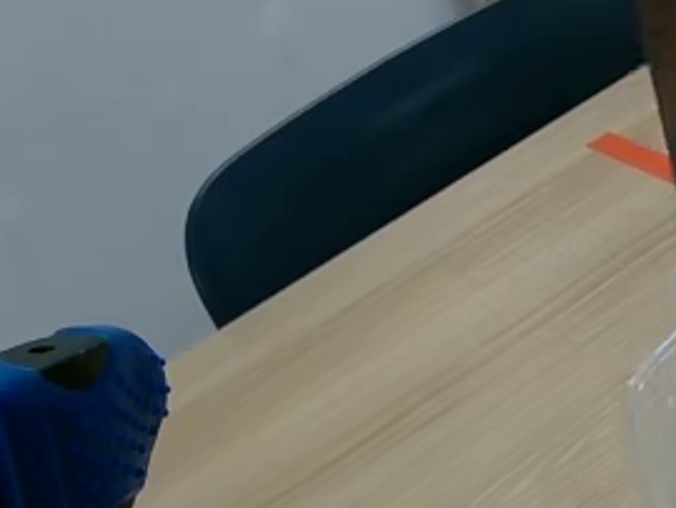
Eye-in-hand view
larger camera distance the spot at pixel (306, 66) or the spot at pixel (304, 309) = the spot at pixel (306, 66)
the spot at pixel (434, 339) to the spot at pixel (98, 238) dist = 23.8 inches
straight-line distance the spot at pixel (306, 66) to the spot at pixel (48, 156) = 23.1 inches
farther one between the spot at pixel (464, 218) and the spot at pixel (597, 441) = the spot at pixel (464, 218)
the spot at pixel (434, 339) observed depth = 22.2 inches
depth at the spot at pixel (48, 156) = 42.0 inches
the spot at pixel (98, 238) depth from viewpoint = 42.6 inches
